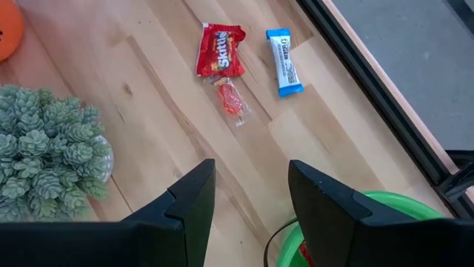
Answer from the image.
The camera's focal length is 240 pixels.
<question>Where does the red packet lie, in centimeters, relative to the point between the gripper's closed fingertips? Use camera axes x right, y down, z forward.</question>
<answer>(-3.2, -13.0, 21.8)</answer>
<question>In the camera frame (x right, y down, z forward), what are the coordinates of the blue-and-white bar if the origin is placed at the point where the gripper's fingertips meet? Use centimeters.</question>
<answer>(5.6, -11.1, 21.5)</answer>
